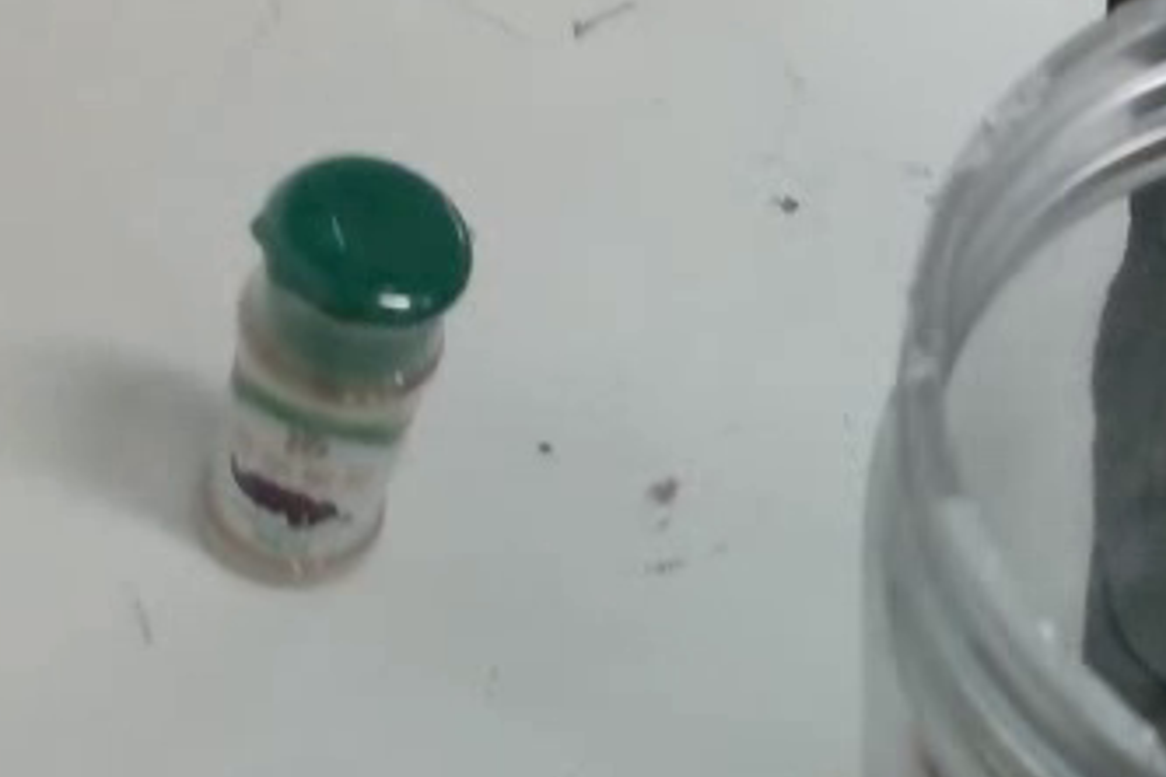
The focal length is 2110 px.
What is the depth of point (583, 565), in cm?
48.5
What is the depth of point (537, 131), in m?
0.538
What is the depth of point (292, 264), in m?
0.373
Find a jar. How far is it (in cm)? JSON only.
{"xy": [369, 253], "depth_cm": 37.8}
